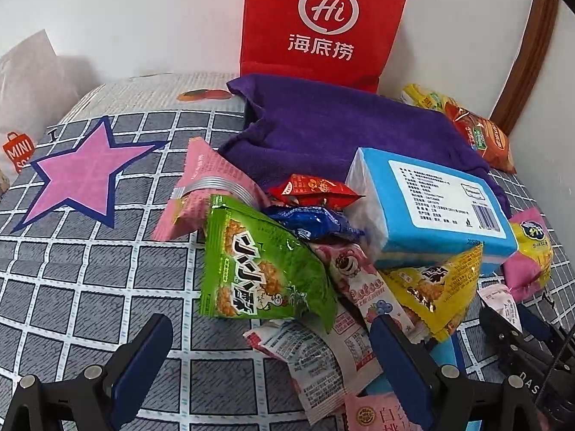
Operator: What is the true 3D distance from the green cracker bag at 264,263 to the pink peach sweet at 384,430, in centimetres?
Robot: ~11.3 centimetres
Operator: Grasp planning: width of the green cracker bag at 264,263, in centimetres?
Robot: ~6.7 centimetres
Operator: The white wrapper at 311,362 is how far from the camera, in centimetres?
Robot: ~12.4 centimetres
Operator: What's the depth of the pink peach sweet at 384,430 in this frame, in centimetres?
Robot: ~10.4 centimetres
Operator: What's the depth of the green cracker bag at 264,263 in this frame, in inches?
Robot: ~5.2 inches
